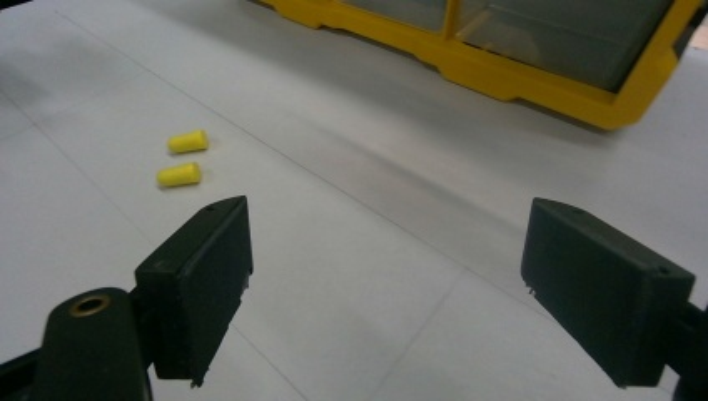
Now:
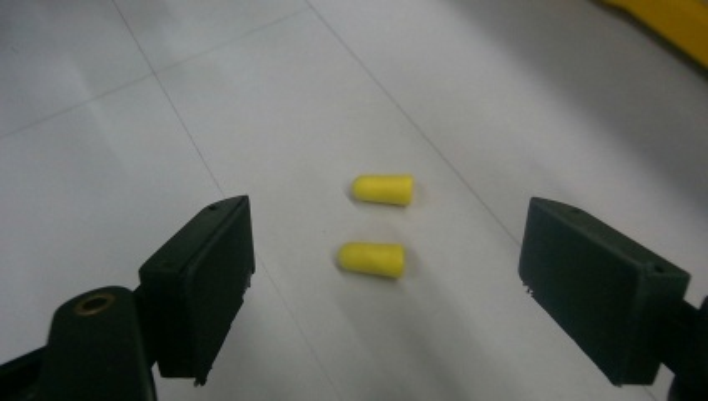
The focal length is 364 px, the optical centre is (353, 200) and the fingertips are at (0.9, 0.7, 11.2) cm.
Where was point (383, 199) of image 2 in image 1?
[187, 148]
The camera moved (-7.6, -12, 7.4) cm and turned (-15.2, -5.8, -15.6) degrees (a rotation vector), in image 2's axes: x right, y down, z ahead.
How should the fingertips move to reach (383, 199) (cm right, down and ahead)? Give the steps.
Same point in image 1: (187, 148)
Lens distortion: small
Without the rotation = (187, 148) rotated by (15.2, 5.8, 15.6) degrees = (251, 7)
Shift in y = 7 − 199 = -192 px
Pixels from centre = 7 − 200 = -193 px
Depth = (focal length × move down − pixels from centre × move ahead) / shift = (364 × (-12) − (-193) × 7.4) / (-192) = (-4368 − (-1428.2)) / (-192) = -2939.8 / (-192) = 15.3 cm
Right of the camera = (x − centre x) × depth / focal length = (383 − 353) × 15.3 / 364 = 1.3 cm
Down from the camera = (y − centre y) × depth / focal length = (199 − 200) × 15.3 / 364 = 0.0 cm
Offset = (right, down, depth) − fingertips = (1.3, 0.0, 15.3) − (0.9, 0.7, 11.2) = (0.4, -0.7, 4.1) cm
Would closing now pinch that exact spot? no
